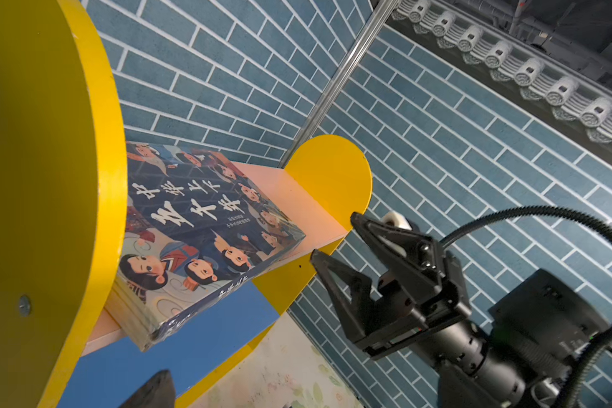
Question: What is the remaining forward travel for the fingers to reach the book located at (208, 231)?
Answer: 6.0 inches

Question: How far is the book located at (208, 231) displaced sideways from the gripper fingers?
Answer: left 3.2 inches

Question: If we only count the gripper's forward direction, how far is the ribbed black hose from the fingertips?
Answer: 2.8 inches

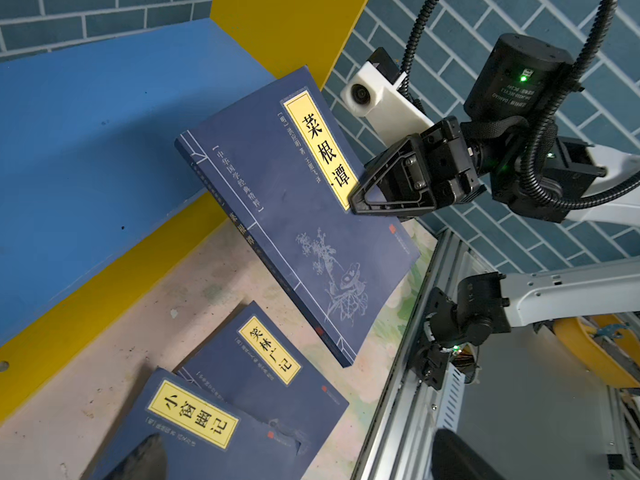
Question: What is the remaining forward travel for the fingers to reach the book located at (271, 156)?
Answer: 6.7 inches

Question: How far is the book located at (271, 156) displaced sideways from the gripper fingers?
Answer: left 0.6 inches

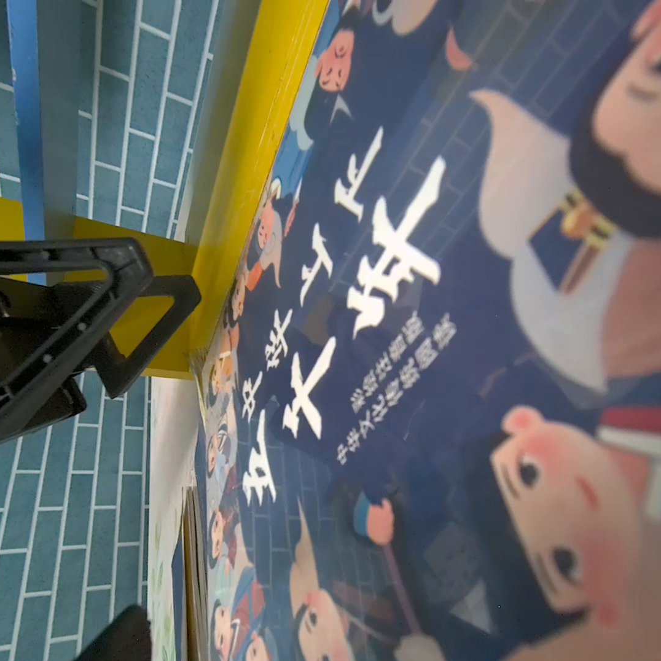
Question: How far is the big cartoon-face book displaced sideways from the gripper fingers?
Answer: right 1.2 inches

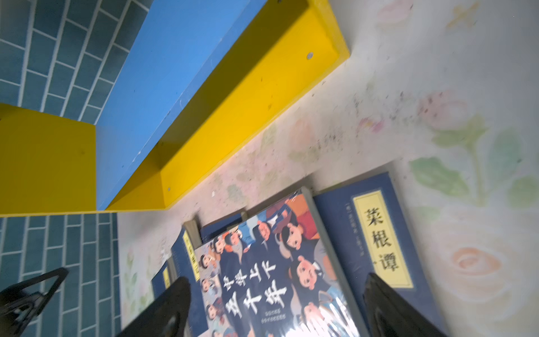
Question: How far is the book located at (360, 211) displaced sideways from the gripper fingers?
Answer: right 4.0 inches

